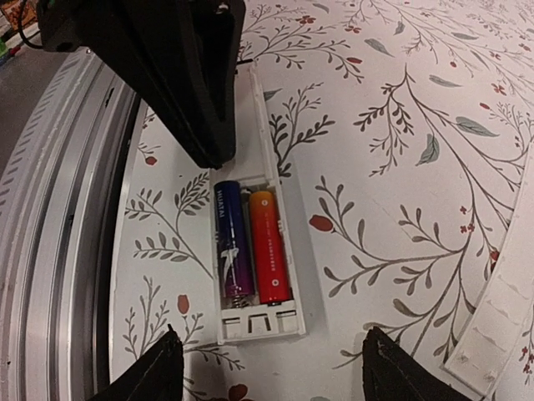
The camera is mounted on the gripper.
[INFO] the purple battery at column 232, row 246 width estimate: 10 millimeters
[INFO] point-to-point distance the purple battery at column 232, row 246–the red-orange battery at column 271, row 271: 16 millimeters
